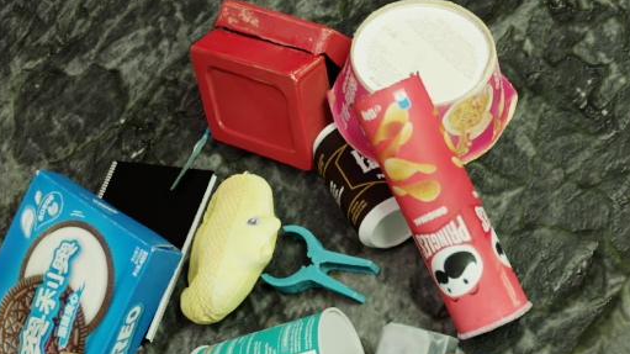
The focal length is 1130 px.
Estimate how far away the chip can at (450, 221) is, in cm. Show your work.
Edge pixels: (382, 89), (501, 326)
Actual size parallel to the image plane ≈ 23.7 cm
Apparent size = sqrt((501 - 382)^2 + (326 - 89)^2) = 265 px
Depth = focal length * actual size / apparent size = 1130 * 23.7 / 265 = 101.1 cm
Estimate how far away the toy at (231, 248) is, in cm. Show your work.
Edge pixels: (262, 177), (199, 324)
Actual size parallel to the image plane ≈ 16.6 cm
Apparent size = sqrt((262 - 199)^2 + (324 - 177)^2) = 160 px
Depth = focal length * actual size / apparent size = 1130 * 16.6 / 160 = 117.2 cm
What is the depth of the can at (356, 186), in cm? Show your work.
Edge pixels: (322, 129), (396, 246)
Actual size parallel to the image plane ≈ 13.8 cm
Apparent size = sqrt((396 - 322)^2 + (246 - 129)^2) = 138 px
Depth = focal length * actual size / apparent size = 1130 * 13.8 / 138 = 113.0 cm
